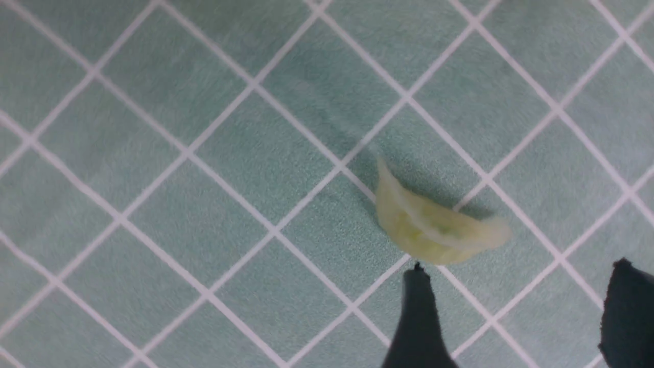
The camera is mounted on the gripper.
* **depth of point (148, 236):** 19.3 cm.
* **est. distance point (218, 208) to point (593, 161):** 15.9 cm.
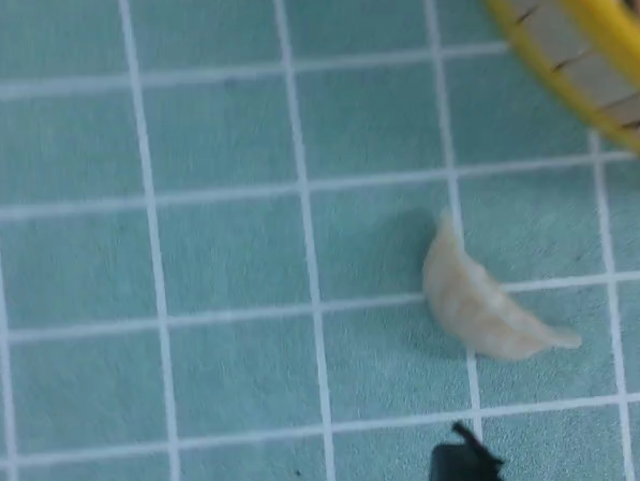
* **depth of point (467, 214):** 32.7 cm.
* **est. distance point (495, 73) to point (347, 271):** 8.4 cm.
